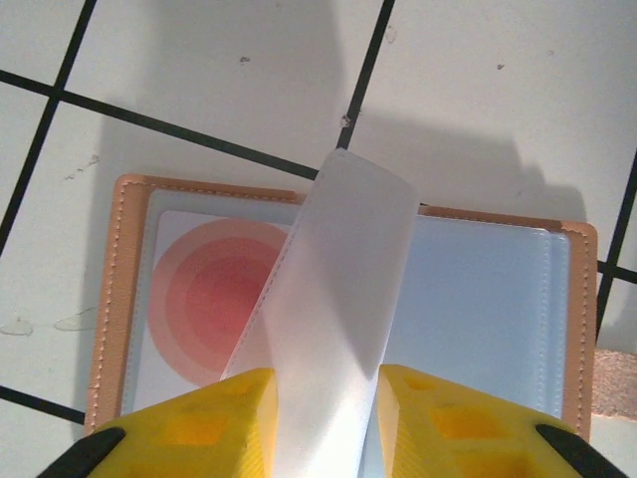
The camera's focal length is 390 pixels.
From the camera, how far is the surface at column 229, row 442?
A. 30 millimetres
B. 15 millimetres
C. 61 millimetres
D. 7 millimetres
C. 61 millimetres
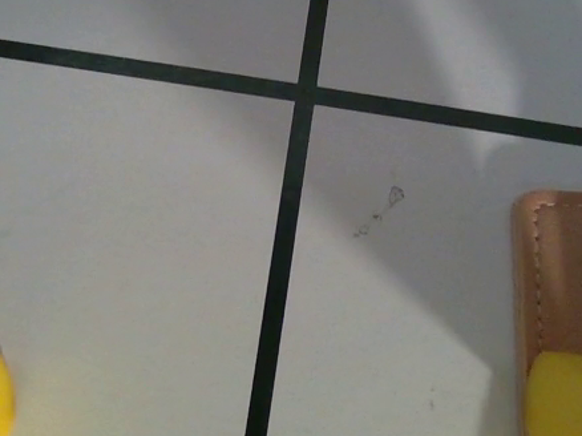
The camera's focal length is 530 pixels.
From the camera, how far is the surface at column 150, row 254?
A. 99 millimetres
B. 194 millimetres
A. 99 millimetres
